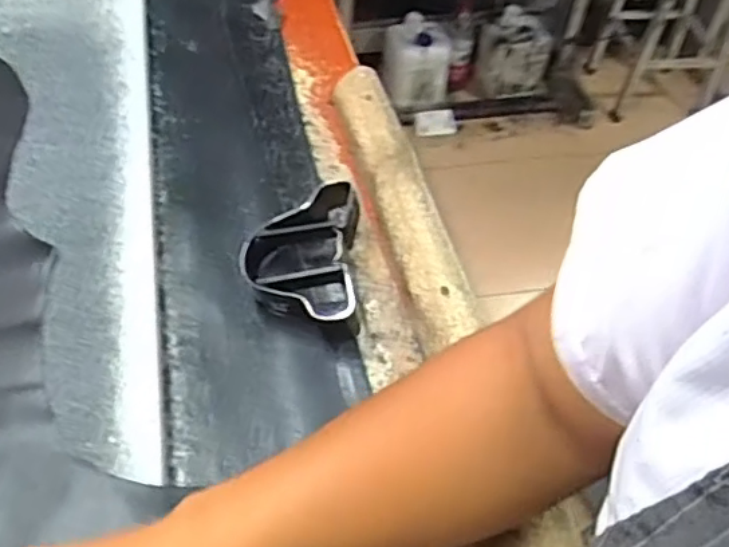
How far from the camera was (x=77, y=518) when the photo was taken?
1.422ft

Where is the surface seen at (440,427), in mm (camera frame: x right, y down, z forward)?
(36, 74, 371)

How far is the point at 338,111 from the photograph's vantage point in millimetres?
712

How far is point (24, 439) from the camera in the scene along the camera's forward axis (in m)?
0.462

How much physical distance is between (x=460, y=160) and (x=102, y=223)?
184.3 cm

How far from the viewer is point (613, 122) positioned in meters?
2.424

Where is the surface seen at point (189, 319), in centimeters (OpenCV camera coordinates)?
(-13.6, 3.6, 57.9)

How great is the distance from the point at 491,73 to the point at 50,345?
2.101 metres

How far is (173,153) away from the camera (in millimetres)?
704

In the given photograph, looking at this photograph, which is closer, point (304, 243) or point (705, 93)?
point (304, 243)

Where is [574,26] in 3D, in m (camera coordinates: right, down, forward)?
(0.665, -0.788, 2.442)

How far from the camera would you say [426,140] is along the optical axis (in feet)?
7.709

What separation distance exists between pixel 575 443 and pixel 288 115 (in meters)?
0.443

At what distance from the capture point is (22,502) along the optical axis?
0.436m

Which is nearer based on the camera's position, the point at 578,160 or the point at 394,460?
the point at 394,460

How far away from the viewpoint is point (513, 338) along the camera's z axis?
38.9cm

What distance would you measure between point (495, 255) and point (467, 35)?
2.222ft

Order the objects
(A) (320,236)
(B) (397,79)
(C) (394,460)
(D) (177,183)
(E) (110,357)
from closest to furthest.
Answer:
(C) (394,460)
(E) (110,357)
(A) (320,236)
(D) (177,183)
(B) (397,79)

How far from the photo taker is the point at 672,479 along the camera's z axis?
24.8 cm

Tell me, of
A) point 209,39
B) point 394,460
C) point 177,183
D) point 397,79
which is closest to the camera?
point 394,460

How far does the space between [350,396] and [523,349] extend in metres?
0.174

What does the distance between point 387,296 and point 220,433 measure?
0.164 m

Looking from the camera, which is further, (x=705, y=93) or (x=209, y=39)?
(x=705, y=93)
